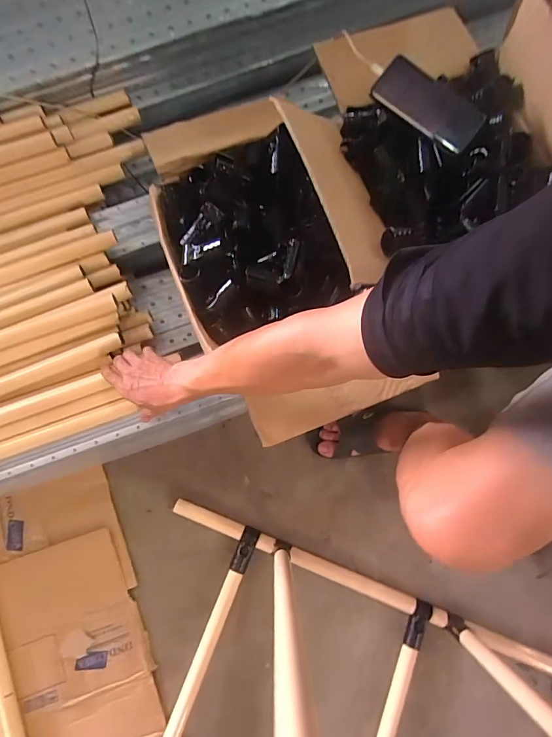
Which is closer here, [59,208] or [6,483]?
[6,483]

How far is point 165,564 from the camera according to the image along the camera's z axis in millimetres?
774

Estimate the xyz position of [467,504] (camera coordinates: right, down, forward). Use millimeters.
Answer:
(166, 118, 353)

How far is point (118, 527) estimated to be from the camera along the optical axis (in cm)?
78.5

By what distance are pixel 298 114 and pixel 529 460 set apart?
551mm

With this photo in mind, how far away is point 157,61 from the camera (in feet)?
2.454

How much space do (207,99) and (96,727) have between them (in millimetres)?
1218

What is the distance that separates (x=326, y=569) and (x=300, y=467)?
0.635 ft

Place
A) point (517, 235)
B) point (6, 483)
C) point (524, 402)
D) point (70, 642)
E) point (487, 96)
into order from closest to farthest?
point (517, 235), point (524, 402), point (487, 96), point (6, 483), point (70, 642)

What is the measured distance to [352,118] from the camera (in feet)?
2.122

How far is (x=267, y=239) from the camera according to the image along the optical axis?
2.010 ft

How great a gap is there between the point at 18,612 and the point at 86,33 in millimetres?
1039

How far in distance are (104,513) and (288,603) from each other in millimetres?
586

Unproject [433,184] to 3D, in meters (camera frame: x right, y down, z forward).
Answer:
(0.232, -0.271, 0.601)

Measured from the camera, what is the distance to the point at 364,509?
0.806 meters

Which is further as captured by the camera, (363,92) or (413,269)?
(363,92)

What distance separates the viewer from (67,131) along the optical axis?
71.4cm

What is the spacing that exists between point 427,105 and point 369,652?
0.950 meters

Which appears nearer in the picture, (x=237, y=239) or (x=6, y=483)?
(x=237, y=239)

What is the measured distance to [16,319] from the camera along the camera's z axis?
2.146 feet

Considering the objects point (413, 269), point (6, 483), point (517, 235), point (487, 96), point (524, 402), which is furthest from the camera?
point (6, 483)

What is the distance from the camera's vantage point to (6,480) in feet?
2.183

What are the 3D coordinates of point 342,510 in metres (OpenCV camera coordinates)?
(0.132, 0.282, 0.809)
